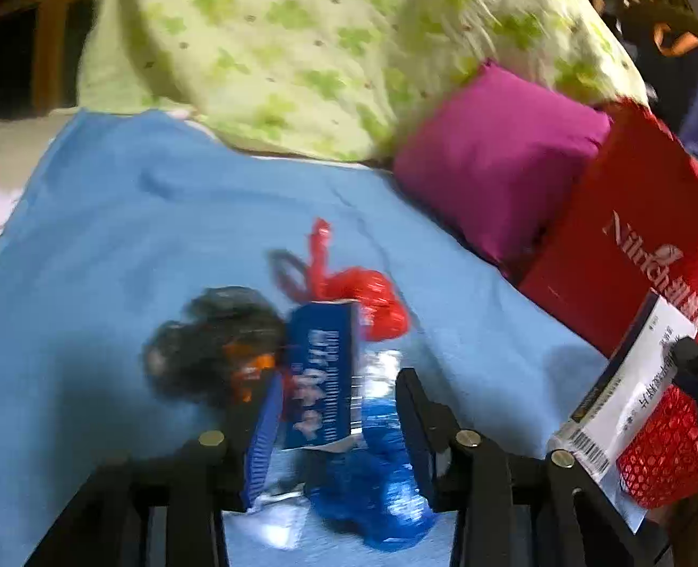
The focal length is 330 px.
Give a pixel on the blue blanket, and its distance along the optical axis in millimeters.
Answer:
(122, 246), 299 millimeters

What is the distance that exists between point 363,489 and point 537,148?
0.511 metres

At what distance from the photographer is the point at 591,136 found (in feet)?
1.256

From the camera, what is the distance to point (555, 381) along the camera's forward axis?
32.2 centimetres

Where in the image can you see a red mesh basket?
[668, 454]

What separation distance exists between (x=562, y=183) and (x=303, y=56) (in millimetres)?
686

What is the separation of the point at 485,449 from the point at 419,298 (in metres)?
0.291

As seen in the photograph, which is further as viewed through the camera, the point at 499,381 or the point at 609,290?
the point at 609,290

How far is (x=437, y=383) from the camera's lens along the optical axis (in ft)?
0.894

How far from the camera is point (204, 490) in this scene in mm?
56

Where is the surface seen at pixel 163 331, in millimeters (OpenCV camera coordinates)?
(-129, 33, 201)

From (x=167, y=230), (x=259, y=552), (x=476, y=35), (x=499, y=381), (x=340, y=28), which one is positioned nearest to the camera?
(x=259, y=552)

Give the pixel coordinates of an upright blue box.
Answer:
(321, 375)

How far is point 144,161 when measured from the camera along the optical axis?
0.404 m

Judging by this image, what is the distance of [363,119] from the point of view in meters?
0.779

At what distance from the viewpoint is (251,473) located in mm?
69

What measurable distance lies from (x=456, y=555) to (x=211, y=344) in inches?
6.88

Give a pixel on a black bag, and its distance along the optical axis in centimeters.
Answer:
(213, 337), 18.7 centimeters

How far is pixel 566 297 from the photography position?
1.318 feet

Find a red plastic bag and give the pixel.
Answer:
[358,294]

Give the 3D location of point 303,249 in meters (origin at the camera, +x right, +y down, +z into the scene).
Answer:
(-0.053, -0.040, 0.378)

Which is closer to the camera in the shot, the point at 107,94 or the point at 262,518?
the point at 262,518
